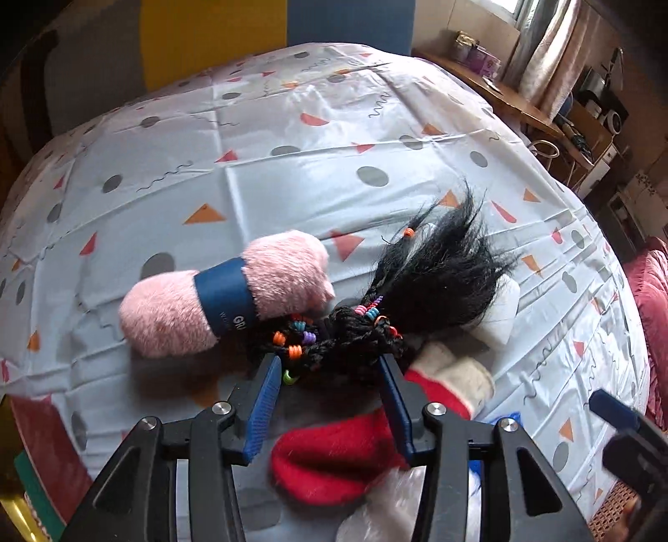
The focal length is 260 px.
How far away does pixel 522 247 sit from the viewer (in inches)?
8.37

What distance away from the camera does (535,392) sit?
150 millimetres

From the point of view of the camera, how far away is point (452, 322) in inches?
5.33

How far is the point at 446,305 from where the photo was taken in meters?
0.13

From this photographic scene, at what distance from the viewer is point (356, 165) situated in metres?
0.23

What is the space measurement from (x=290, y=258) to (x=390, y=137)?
0.746ft

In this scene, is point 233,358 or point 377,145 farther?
point 377,145

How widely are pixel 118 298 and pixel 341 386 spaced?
0.553 ft

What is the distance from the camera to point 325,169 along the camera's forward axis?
0.720 ft

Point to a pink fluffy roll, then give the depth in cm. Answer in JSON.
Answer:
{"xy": [226, 292], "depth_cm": 11.9}

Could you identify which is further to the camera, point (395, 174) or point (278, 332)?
point (395, 174)

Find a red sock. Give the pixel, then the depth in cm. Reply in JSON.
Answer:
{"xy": [347, 450], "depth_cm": 10.1}

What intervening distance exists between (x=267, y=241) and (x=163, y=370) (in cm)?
10.2

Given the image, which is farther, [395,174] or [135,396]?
[395,174]

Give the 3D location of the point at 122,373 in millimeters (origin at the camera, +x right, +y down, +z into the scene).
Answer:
(-135, 54, 121)

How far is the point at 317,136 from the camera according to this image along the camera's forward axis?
0.815ft

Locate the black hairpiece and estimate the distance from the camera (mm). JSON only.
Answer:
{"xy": [434, 275], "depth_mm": 129}

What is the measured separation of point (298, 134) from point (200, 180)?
12.4 cm

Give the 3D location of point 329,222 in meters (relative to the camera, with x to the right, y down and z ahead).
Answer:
(0.000, -0.053, 0.191)

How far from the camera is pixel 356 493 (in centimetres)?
9.7
